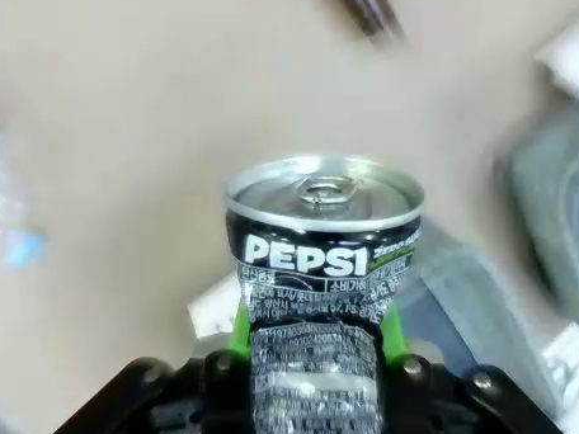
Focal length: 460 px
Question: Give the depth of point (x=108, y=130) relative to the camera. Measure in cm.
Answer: 31.0

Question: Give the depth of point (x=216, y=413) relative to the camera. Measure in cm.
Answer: 9.4

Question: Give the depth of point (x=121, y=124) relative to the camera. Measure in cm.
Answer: 31.2

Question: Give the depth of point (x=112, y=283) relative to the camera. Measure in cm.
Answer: 32.9

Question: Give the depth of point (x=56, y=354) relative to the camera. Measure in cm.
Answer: 32.3

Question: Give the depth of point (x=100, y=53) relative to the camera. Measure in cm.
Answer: 29.7

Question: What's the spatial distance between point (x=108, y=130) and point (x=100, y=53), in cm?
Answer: 5.6

